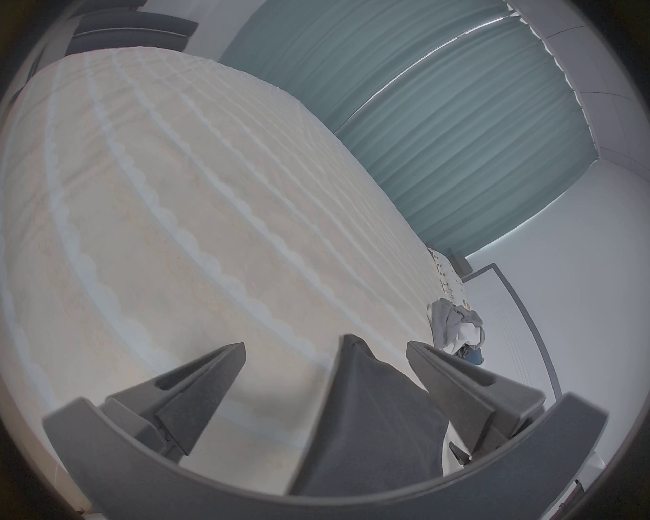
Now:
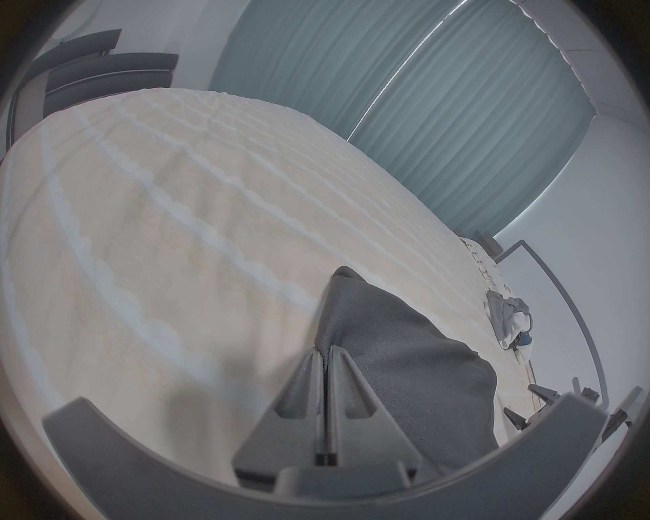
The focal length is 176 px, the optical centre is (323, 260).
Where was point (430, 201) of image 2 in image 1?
[407, 208]
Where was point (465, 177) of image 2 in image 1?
[447, 191]
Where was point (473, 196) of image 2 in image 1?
[452, 212]
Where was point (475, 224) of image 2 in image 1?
[449, 241]
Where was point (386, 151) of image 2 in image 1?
[373, 149]
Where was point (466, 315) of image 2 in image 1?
[380, 293]
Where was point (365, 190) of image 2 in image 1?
[300, 150]
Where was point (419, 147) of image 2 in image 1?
[405, 152]
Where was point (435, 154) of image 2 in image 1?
[420, 162]
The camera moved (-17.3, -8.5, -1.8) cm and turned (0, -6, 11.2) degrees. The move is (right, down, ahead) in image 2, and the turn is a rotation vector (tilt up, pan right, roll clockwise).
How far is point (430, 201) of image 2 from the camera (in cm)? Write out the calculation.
Match in image 1: (407, 208)
Lens distortion: too large to triangulate
Depth by eye ≈ 140.7 cm
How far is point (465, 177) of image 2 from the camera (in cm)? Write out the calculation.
Match in image 1: (447, 191)
Lens distortion: too large to triangulate
Depth by eye ≈ 117.9 cm
